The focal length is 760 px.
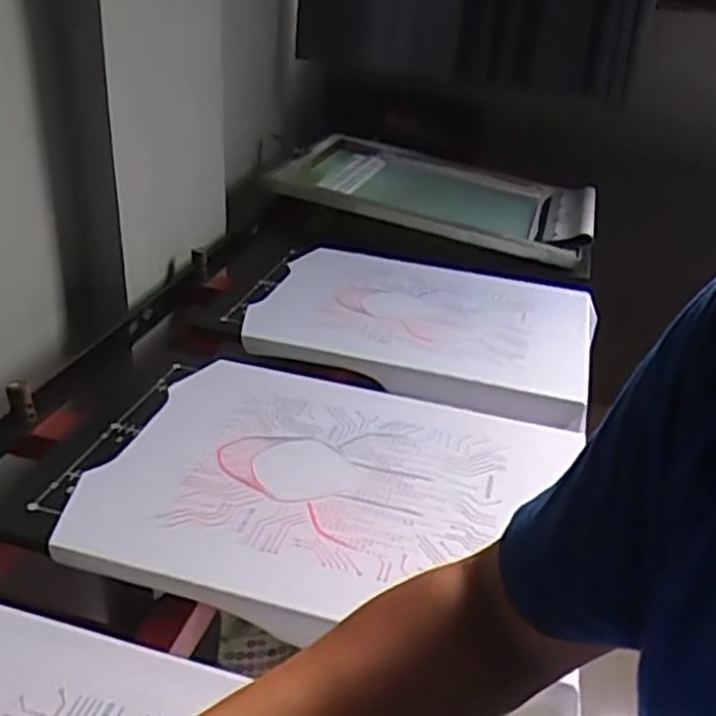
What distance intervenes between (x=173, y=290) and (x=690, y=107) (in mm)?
1237

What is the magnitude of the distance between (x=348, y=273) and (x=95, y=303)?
1.606ft

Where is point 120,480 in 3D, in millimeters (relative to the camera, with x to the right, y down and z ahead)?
(-265, 137, 848)

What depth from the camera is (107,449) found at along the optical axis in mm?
898

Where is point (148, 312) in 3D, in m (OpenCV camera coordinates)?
(-0.326, -0.071, 1.177)

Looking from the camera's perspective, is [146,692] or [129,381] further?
[129,381]

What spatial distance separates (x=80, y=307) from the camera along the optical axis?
1.18 metres

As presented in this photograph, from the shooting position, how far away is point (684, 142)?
1.71 meters

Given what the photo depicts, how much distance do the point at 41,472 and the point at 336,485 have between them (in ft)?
1.18

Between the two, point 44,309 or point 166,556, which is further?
point 44,309

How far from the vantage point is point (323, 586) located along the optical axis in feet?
2.41

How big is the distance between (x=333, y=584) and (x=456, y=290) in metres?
0.82

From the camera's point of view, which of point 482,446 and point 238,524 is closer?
point 238,524

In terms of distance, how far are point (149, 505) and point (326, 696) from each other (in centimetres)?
47.1

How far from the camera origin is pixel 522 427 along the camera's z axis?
1026mm

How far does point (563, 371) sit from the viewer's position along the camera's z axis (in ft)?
4.01

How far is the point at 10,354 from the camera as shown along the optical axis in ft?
3.79

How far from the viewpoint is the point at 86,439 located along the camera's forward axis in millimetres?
980

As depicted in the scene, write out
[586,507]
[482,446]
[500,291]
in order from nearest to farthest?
1. [586,507]
2. [482,446]
3. [500,291]

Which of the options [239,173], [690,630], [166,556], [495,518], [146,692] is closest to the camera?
[690,630]

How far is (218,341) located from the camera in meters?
1.20

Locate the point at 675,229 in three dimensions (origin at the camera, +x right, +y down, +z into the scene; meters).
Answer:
(0.652, -0.264, 1.560)

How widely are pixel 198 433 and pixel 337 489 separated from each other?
0.631 feet
